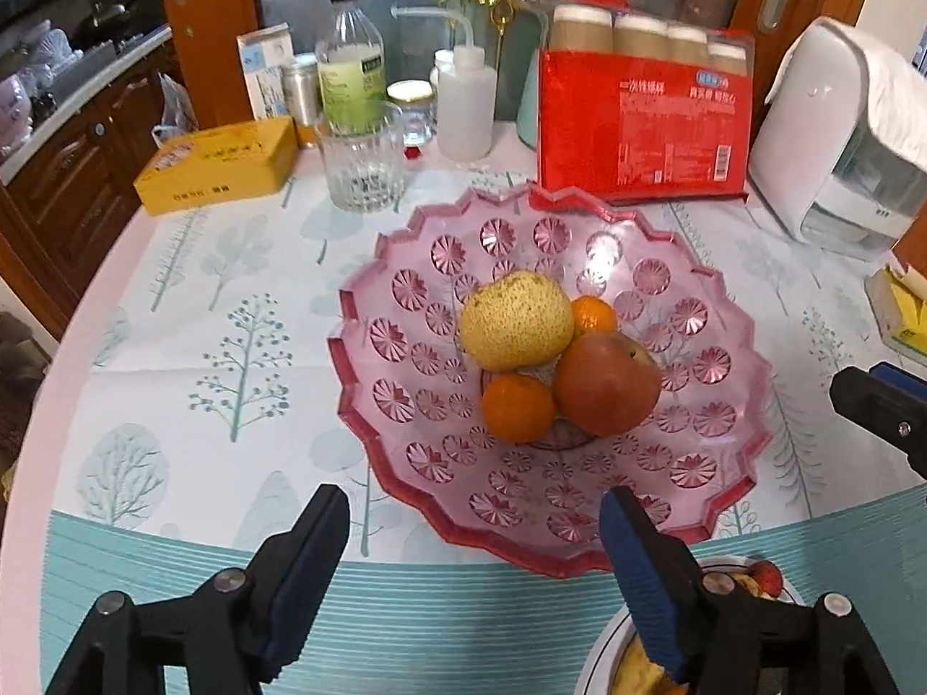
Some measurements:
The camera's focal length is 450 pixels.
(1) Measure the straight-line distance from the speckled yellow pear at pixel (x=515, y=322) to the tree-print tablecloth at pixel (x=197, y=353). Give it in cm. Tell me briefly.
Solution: Close to 25.0 centimetres.
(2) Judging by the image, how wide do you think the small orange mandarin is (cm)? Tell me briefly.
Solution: Something like 4.4 centimetres.
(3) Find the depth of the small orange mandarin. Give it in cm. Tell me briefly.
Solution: 25.7 centimetres from the camera.
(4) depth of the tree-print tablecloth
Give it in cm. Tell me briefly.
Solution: 30.8 centimetres.
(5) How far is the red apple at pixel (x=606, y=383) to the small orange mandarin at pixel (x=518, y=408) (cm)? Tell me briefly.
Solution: approx 5.4 centimetres
